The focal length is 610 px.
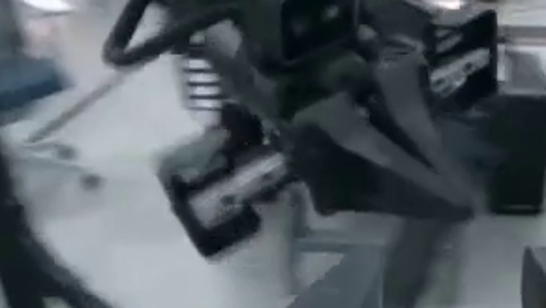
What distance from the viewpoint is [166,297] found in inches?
92.41

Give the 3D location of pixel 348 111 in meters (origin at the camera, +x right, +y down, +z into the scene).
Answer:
(0.033, -0.018, 0.265)

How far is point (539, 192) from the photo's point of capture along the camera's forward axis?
2608 millimetres

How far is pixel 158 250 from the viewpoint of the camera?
261.9cm

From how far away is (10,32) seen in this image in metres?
2.897

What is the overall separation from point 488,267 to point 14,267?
81.37 inches

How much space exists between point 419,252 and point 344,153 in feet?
1.133

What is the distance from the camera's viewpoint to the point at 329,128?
0.259 meters

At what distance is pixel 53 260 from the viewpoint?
636 mm

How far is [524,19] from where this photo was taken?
4.995m

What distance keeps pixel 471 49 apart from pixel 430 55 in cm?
2.4

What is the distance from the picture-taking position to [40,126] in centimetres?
376.2

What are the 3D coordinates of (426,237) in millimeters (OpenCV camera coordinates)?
(148, 80, 565)

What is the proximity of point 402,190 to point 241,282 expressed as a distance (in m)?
2.199

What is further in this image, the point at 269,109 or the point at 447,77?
the point at 447,77

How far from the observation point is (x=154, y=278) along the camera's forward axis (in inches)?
96.76

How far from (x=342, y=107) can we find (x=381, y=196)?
0.043 meters

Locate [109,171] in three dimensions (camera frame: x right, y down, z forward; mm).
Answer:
(-809, 96, 3305)

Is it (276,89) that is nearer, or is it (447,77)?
(276,89)

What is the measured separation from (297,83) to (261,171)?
0.146 ft
